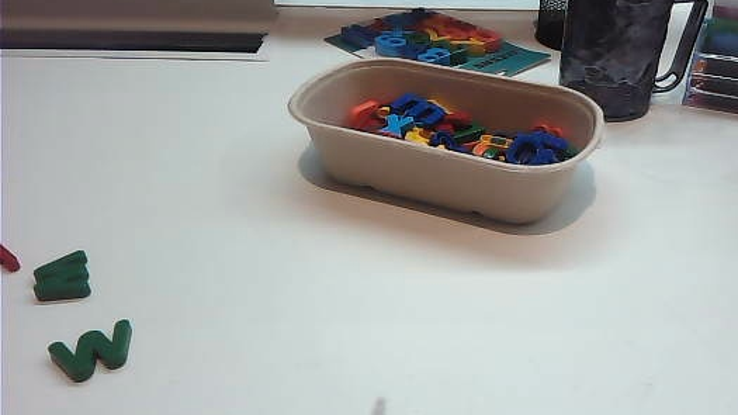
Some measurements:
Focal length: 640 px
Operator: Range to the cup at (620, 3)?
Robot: Approximately 44.0 centimeters.
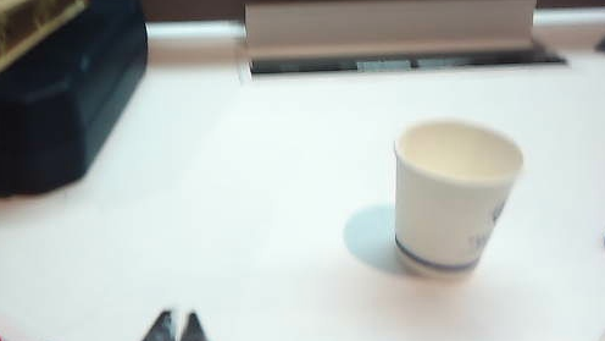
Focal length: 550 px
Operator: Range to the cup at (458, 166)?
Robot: Approximately 36.5 centimeters.
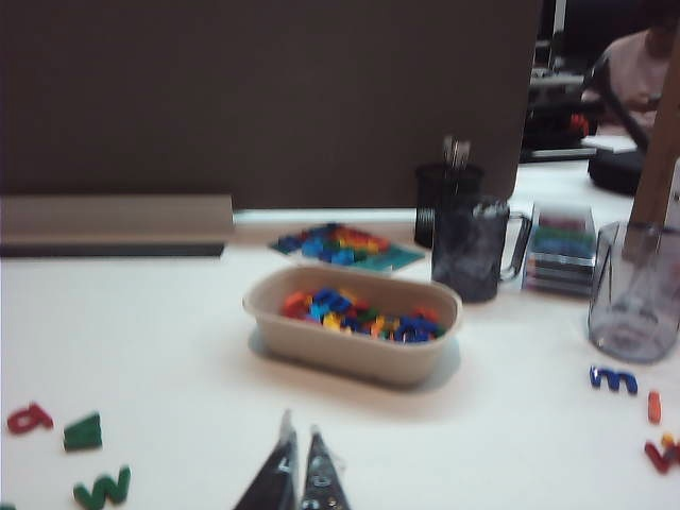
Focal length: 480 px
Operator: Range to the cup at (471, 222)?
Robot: Approximately 48.2 centimeters.
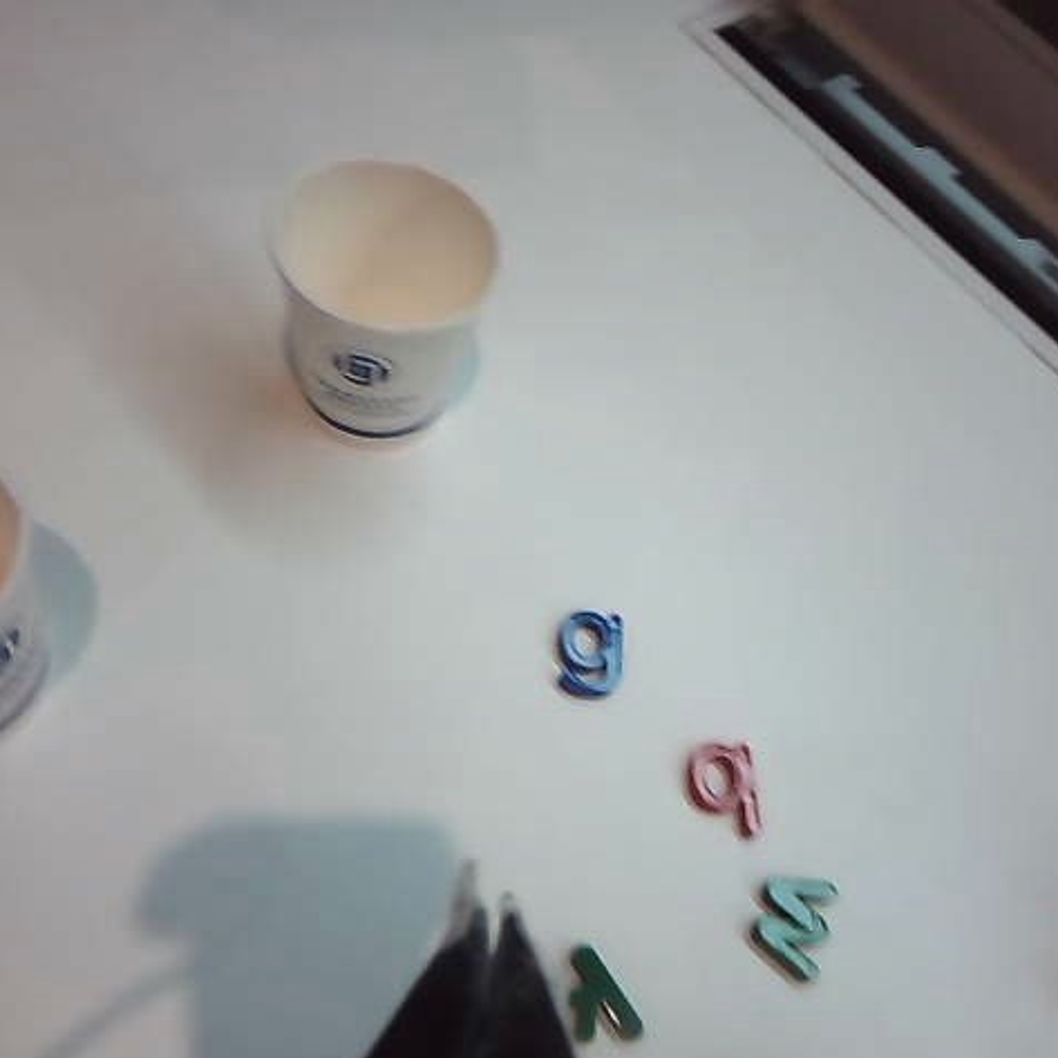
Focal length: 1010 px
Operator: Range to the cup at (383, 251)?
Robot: Approximately 36.4 centimeters.
